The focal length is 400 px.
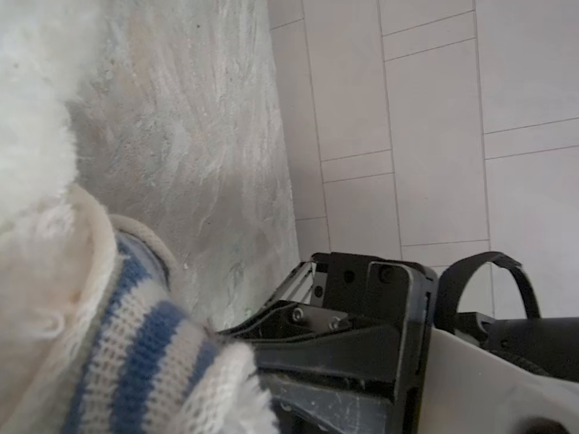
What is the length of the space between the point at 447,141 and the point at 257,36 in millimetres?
353

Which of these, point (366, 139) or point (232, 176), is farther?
point (366, 139)

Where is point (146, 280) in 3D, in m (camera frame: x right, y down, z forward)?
(-0.038, 0.016, 0.098)

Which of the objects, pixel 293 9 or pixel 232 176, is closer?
pixel 232 176

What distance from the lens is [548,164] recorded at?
2.277ft

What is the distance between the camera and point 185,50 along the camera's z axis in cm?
39.4

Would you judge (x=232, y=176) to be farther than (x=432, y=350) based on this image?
Yes

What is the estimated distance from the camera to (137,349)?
0.088m

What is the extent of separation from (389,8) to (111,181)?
1.961 ft

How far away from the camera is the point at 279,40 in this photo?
2.472 ft

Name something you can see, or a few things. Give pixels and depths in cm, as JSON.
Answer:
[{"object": "sleeved paw", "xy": [250, 408], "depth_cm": 9.1}]

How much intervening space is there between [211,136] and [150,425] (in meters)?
0.379

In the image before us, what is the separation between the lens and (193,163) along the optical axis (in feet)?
1.276

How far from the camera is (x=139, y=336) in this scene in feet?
0.293

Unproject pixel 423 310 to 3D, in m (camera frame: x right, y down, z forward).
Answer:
(0.055, 0.038, 0.184)

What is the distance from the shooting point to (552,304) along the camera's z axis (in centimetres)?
72.5

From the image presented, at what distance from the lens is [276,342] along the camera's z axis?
0.479ft

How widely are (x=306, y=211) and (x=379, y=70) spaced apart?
0.262 m
